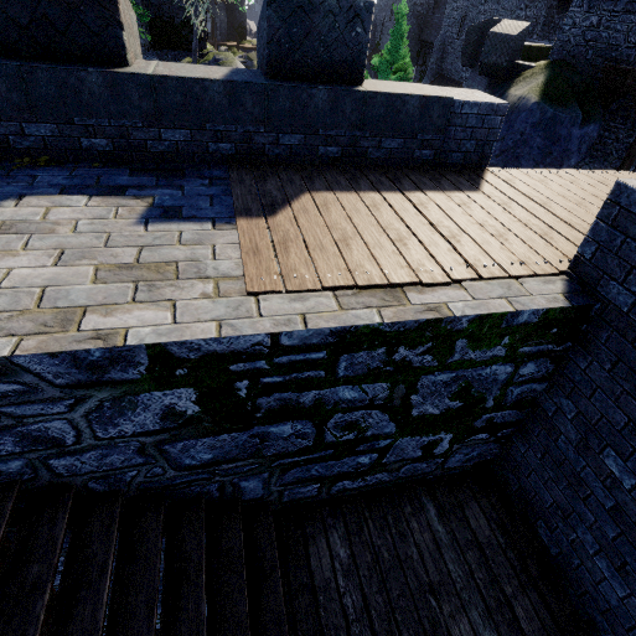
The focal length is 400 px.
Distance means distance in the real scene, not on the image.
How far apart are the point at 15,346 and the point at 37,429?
729 mm

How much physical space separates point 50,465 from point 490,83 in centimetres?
2257

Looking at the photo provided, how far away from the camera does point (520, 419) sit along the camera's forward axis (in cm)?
475

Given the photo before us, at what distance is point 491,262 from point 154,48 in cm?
2772

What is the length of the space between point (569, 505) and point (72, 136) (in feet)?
23.3

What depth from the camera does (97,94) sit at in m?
4.61

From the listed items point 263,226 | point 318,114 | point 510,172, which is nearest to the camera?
point 263,226

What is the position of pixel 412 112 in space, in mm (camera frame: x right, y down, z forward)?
(1360, -2971, 5505)

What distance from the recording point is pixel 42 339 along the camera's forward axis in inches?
107

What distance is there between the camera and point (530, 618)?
4.18m

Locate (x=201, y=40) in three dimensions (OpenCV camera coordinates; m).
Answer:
(-7.11, -17.10, 23.76)

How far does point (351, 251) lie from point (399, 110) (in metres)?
2.90

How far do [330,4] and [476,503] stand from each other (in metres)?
6.49

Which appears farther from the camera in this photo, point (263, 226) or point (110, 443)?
point (263, 226)

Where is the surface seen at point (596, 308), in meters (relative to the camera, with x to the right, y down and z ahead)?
(2.64, -0.10, 3.65)

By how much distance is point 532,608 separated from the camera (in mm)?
4249

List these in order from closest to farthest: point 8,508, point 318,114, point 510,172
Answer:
point 8,508 < point 318,114 < point 510,172

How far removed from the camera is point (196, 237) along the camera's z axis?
3.88 m

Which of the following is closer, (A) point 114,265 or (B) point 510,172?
(A) point 114,265

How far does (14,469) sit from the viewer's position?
3258 millimetres

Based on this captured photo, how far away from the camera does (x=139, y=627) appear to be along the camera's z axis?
3155mm

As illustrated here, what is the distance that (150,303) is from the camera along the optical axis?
10.2 ft

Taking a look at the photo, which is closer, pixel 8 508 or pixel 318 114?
pixel 8 508
